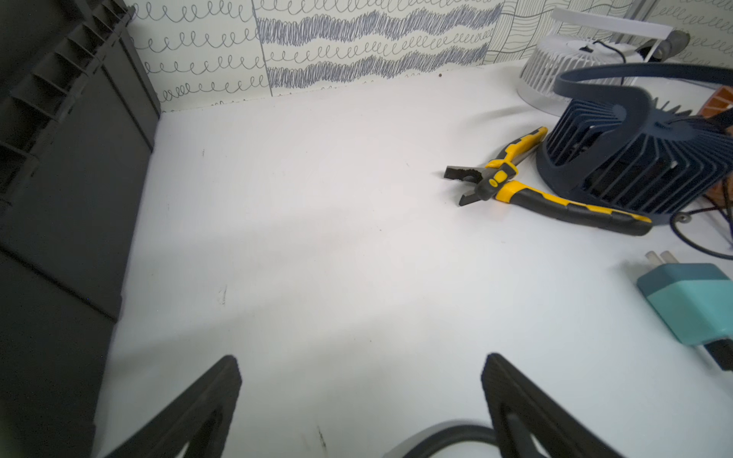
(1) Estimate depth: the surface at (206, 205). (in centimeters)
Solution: approximately 23.9 centimeters
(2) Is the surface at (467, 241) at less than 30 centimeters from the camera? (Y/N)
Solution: Y
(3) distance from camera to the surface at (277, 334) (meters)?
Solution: approximately 0.169 meters
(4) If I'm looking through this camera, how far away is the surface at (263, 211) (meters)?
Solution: approximately 0.236 meters
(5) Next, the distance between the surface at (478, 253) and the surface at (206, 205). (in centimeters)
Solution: approximately 24.5 centimeters
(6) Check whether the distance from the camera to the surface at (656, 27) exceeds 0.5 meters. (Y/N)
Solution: N
